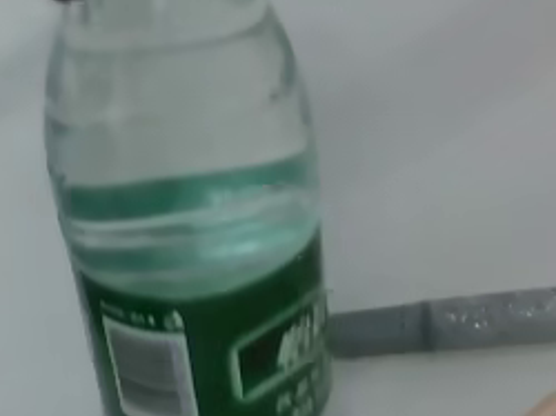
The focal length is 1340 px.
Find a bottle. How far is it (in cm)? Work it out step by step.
Position in the image: (183, 167)
Edge pixels: (51, 183), (313, 145)
Size in pixels = sqrt((313 - 51)^2 + (183 - 145)^2) = 265 px
Actual size ≈ 5.8 cm
Depth = focal length * actual size / size in pixels = 1340 * 5.8 / 265 = 29.3 cm
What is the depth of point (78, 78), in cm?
28.7
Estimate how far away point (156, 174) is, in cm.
28.2
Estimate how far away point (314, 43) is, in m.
0.548
